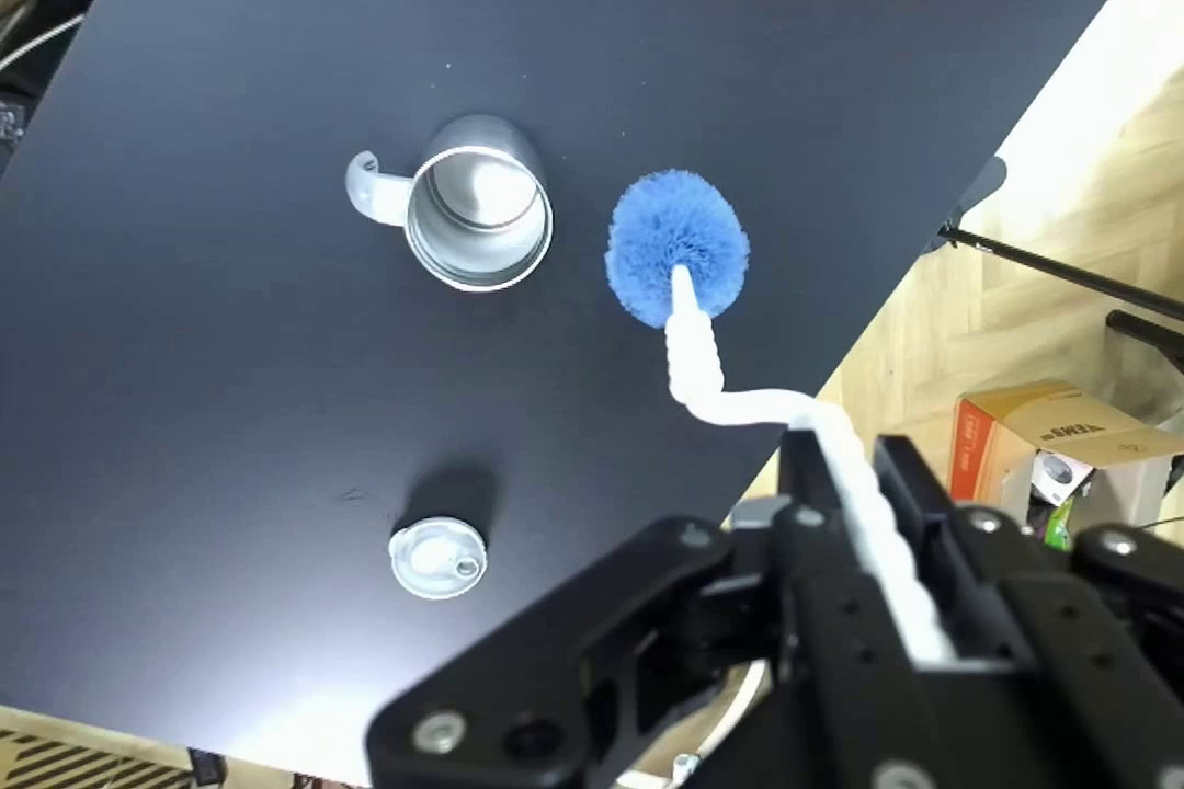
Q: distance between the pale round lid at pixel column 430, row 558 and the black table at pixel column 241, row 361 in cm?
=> About 25.1 centimetres apart.
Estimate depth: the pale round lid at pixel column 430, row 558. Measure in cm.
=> Roughly 79.1 centimetres from the viewpoint.
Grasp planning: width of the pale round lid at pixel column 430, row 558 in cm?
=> I'd say 9.2 centimetres.
